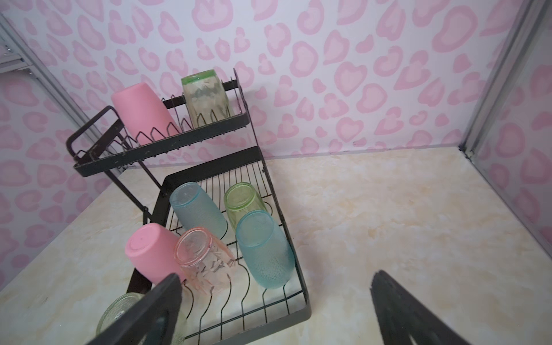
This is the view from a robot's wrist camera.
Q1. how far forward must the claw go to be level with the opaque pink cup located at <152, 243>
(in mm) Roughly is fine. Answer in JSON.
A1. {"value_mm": 163}

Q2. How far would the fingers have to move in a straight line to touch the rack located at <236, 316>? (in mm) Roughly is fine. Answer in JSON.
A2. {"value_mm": 269}

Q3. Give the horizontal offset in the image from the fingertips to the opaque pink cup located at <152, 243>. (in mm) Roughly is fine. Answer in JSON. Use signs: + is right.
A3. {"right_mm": -195}

